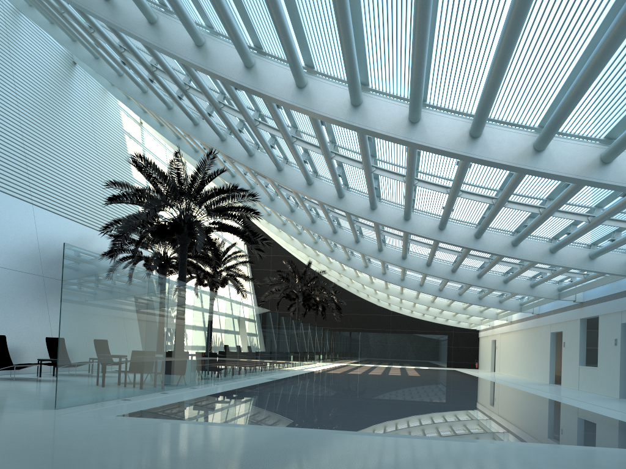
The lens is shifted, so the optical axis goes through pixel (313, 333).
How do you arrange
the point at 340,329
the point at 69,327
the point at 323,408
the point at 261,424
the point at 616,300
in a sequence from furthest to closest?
the point at 340,329, the point at 616,300, the point at 323,408, the point at 69,327, the point at 261,424

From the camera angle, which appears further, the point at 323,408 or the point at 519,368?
the point at 519,368

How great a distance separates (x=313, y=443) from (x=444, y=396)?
906 cm

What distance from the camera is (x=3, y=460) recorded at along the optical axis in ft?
15.8

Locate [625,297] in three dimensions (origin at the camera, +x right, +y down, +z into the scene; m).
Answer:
(9.22, -1.08, 15.71)

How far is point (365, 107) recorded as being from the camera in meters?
8.39

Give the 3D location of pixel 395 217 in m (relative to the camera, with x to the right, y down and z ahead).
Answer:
(2.22, -3.15, 14.39)

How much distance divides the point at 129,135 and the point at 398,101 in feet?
73.7

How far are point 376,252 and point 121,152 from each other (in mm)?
14016

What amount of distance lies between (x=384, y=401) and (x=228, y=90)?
24.4ft

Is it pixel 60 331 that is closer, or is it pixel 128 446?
pixel 128 446

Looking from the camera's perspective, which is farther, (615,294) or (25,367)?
(615,294)

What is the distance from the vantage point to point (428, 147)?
27.1ft

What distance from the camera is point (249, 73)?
8711 millimetres

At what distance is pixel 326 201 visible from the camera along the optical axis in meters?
14.7

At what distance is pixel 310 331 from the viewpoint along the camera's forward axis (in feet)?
106

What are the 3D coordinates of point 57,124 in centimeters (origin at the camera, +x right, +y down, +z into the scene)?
(-993, -811, 2069)

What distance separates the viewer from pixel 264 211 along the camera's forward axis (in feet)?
90.4

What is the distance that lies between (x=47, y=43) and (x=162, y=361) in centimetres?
1665

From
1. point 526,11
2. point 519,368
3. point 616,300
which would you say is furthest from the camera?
point 519,368

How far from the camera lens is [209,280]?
27.6m

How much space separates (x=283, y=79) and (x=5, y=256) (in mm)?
12059

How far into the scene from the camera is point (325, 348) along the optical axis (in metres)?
39.5
